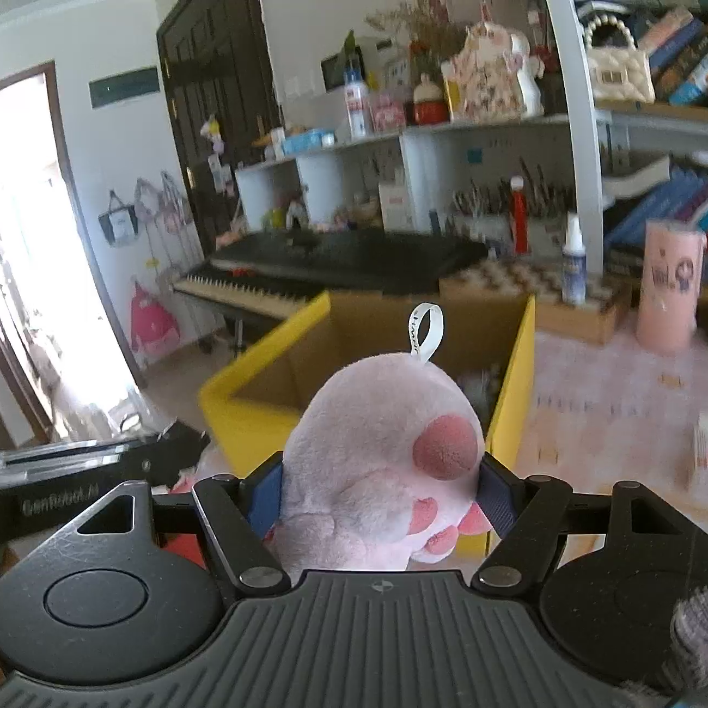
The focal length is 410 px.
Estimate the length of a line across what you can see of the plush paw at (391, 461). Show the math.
Physical size ≈ 6.0 cm
Endpoints: (283, 468), (482, 456)
Size in pixels = √((482 - 283)² + (468 - 456)²) = 199 px
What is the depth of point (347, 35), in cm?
87.6
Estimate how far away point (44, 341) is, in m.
2.273
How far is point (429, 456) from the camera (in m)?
0.109
